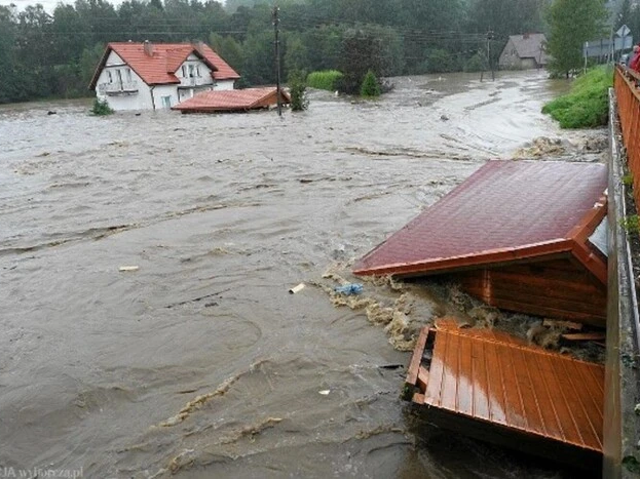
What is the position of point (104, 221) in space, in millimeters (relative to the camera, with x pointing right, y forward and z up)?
(-4389, 10371, 376)

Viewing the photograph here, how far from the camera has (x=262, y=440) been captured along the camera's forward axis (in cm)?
419

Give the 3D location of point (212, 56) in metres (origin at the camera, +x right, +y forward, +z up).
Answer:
(-10.45, 49.55, 17.70)

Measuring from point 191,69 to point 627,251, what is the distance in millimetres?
46460

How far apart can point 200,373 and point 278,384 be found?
83cm

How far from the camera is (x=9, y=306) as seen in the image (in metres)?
6.76

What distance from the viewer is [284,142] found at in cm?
1970

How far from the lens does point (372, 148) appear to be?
17.4m

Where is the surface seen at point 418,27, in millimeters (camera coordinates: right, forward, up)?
(14650, 76638, 31622)

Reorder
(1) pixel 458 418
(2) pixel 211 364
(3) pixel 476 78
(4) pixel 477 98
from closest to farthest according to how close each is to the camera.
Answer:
(1) pixel 458 418 < (2) pixel 211 364 < (4) pixel 477 98 < (3) pixel 476 78

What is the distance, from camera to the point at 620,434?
2308 millimetres

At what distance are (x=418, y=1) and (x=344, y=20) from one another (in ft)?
36.3

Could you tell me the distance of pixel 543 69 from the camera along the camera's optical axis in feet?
230

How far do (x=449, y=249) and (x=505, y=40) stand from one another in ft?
277

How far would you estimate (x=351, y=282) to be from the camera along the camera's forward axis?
6926 mm

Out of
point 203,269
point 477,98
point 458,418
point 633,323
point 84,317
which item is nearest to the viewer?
point 633,323

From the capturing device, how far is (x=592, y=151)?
14342 millimetres

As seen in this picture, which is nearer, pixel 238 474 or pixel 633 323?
pixel 633 323

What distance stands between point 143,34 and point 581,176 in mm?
78385

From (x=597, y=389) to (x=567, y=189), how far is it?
178 inches

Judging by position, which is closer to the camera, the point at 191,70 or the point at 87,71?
the point at 191,70

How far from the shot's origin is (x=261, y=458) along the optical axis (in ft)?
13.1
